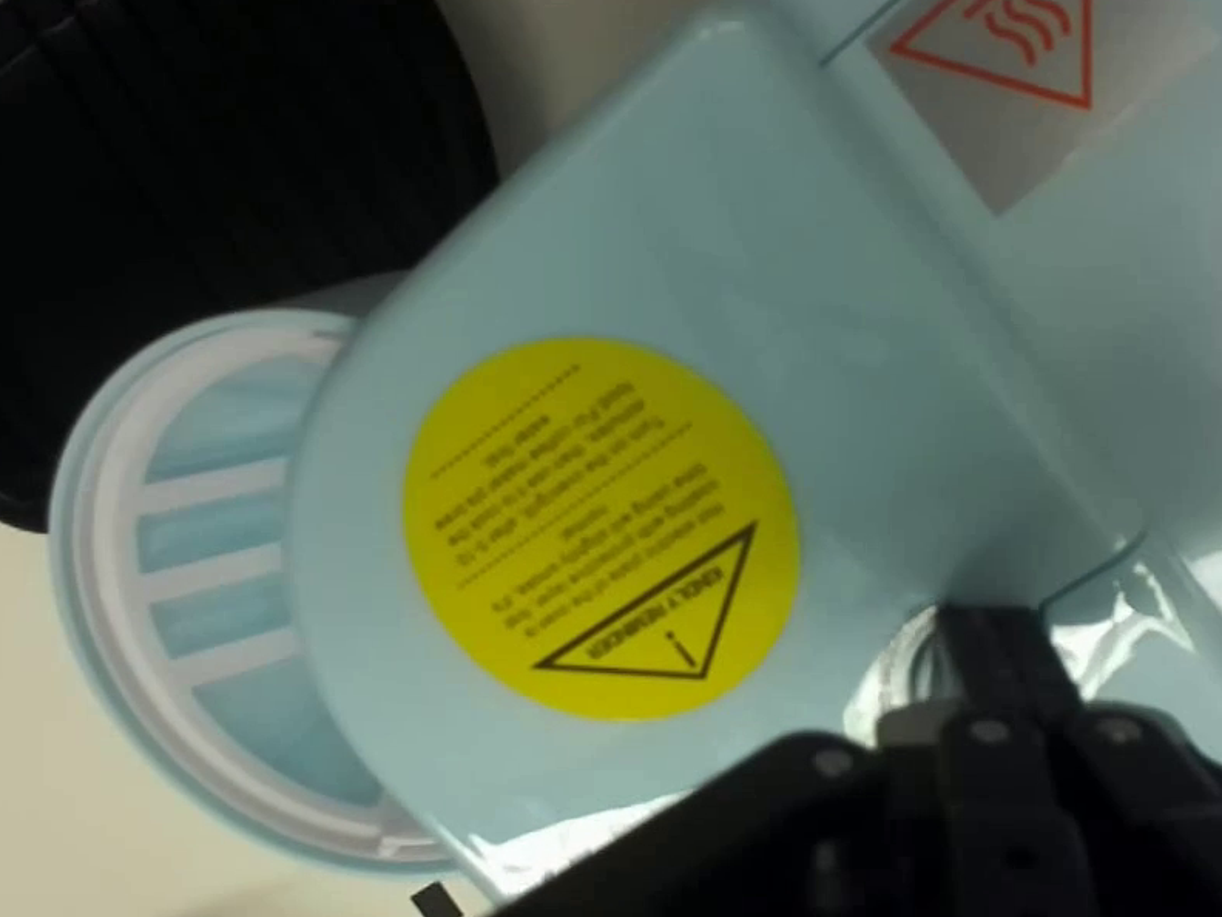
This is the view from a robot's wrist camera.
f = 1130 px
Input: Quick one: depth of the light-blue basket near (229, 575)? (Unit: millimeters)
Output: ~235 mm
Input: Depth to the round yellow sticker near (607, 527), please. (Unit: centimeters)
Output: ~17.7 cm
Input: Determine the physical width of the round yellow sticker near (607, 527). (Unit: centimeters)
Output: ~6.4 cm
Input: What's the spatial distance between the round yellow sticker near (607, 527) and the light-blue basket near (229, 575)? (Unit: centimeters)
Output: ~10.5 cm
